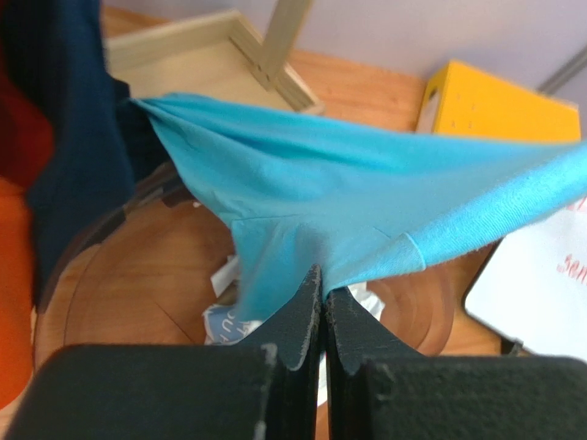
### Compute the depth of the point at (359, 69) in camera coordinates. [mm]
812 millimetres

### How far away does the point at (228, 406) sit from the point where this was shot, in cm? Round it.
3 centimetres

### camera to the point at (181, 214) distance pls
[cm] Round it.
53 centimetres

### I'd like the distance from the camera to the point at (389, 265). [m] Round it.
0.13 metres

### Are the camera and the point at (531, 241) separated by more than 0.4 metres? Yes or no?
Yes

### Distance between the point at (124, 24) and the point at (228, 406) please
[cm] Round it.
75 centimetres

